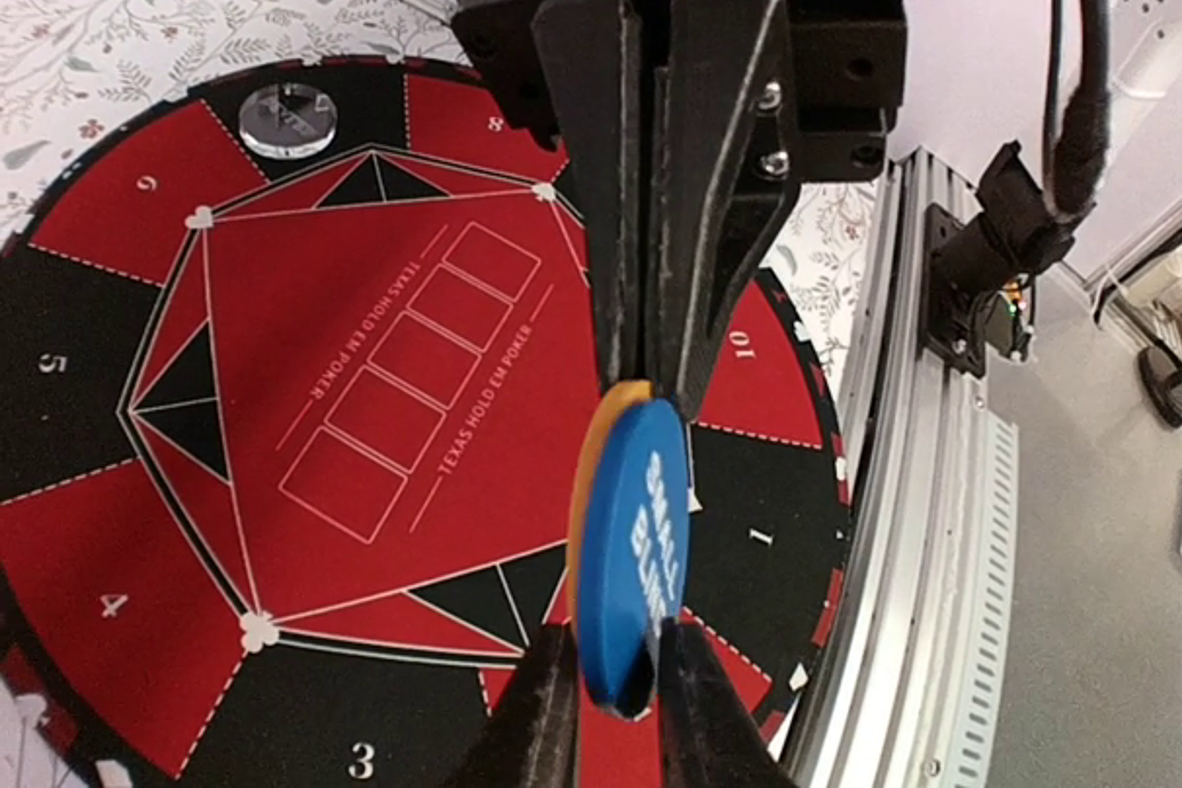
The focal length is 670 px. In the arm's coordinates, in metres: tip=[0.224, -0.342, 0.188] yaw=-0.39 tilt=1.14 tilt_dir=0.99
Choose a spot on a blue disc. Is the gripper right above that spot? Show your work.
Blue disc: pixel (634, 543)
Spot straight below the gripper: (445, 702)
Gap right in the image: about -0.007 m, after correcting for the viewing angle (in raw pixels, the point is right of the landing spot)
Gap up in the image: about 0.011 m
Image right, in the arm's axes = (cos(yaw), sin(yaw)) = (cos(-0.39), sin(-0.39)) = (0.925, -0.380)
Image up, in the arm's axes = (-sin(yaw), cos(yaw)) = (0.380, 0.925)
Move = gap right * image right + gap up * image up = -0.007 * (0.925, -0.380) + 0.011 * (0.380, 0.925) = (-0.002, 0.013) m
Target = tip + move = (0.224, -0.342) + (-0.002, 0.013) = (0.222, -0.329) m
Length of the move = sqrt((-0.002)^2 + 0.013^2) = 0.013 m
Lined up (within 0.02 m)? 0.013 < 0.02, so yes
